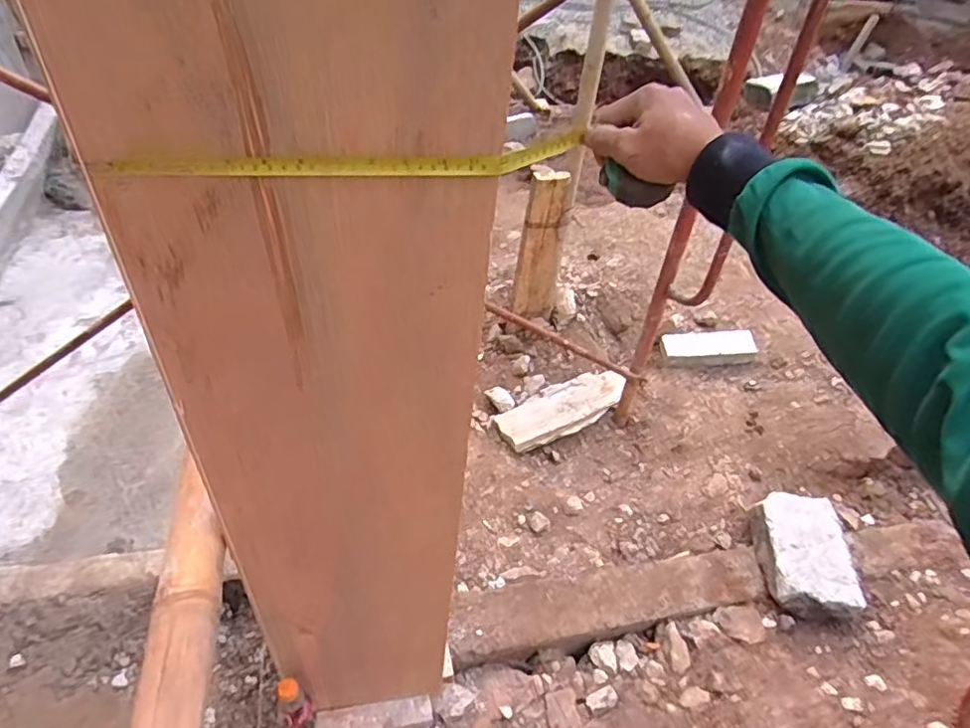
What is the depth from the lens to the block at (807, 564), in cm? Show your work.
Edge pixels: (783, 491), (824, 620)
True size across the view: about 35.4 cm
Apparent size = sqrt((824 - 783)^2 + (620 - 491)^2) = 135 px
Focal length: about 610 px
Distance from the camera = focal length * true size / apparent size = 610 * 35.4 / 135 = 160.0 cm
